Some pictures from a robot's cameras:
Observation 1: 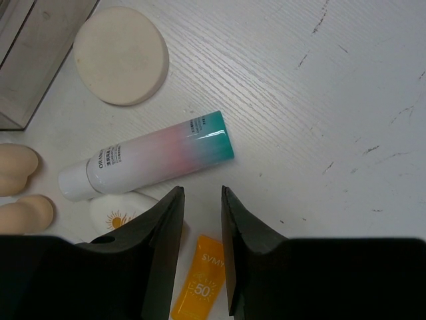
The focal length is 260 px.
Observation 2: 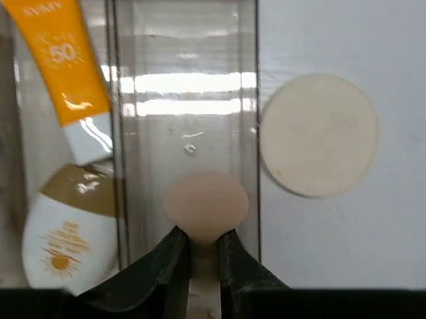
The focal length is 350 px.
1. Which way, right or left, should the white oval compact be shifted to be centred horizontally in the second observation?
Left.
